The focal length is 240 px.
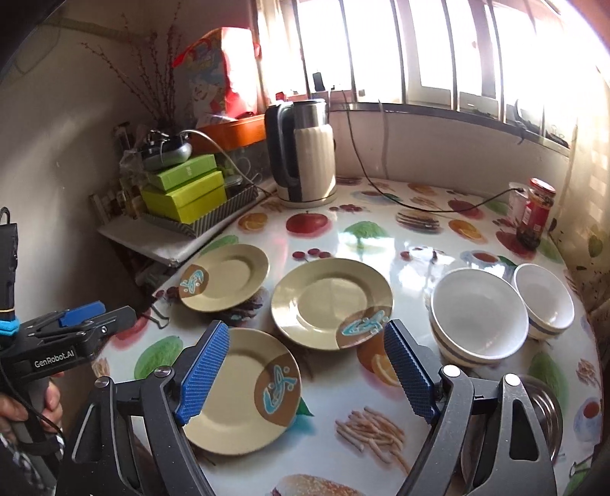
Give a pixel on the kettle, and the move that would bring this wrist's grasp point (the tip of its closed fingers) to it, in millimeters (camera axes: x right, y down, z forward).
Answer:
(301, 153), offset (-6, -250, 311)

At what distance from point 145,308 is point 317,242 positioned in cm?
32.0

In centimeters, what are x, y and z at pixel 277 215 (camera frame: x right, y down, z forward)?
(-5.8, -9.3, 49.9)

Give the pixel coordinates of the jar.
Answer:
(538, 210)

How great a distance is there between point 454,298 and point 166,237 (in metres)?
0.588

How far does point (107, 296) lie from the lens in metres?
0.796

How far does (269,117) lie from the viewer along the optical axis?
13.96 inches

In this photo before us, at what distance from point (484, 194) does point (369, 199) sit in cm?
35.3

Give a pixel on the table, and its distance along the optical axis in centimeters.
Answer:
(419, 237), 38.2 centimeters

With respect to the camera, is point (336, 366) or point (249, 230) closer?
point (336, 366)

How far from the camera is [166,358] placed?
24.5 cm

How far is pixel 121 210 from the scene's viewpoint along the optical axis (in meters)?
0.757

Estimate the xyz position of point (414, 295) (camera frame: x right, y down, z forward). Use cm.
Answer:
(14.6, 4.9, 28.3)

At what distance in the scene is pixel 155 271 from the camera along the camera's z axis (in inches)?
30.95

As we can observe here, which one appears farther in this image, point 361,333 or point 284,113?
point 284,113

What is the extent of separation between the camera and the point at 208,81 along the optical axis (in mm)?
485

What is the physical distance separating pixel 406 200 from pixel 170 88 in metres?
0.912

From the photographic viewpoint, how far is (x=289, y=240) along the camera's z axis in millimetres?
418

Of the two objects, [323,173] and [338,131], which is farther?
[338,131]

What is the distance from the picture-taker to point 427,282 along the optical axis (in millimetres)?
297
